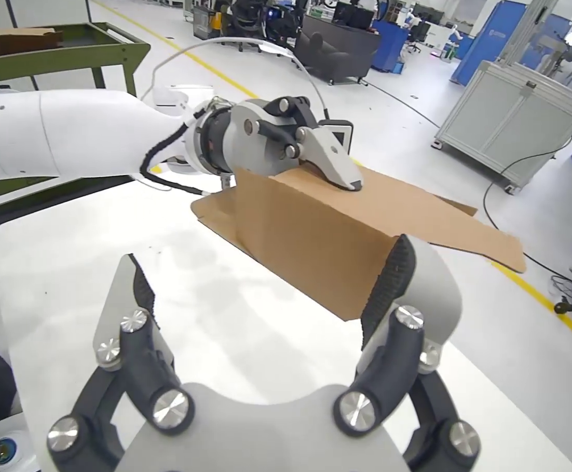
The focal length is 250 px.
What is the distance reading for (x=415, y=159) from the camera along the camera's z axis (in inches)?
93.69

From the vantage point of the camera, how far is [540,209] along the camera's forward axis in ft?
7.64

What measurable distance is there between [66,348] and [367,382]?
445 mm

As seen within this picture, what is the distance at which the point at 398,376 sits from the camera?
6.5 centimetres

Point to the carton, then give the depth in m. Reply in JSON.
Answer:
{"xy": [309, 234], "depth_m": 0.160}

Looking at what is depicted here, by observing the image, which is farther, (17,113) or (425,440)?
(17,113)

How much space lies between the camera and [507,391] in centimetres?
106.3

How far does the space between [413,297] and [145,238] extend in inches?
19.83

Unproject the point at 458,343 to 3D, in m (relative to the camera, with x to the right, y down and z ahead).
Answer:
(0.820, 0.515, 1.176)

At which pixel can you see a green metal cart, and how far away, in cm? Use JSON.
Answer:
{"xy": [48, 66], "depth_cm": 56.1}

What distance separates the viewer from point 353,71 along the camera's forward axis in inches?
139.28

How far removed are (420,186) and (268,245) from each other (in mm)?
2219

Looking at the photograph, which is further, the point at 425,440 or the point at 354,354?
the point at 354,354

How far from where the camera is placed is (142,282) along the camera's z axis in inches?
3.77

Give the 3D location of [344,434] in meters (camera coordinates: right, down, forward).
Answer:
(0.013, 0.044, 0.053)

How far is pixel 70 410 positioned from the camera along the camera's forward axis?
11.09 inches

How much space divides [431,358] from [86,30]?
1.20 m

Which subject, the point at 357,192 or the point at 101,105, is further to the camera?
the point at 101,105

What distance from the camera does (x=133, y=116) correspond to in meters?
0.21
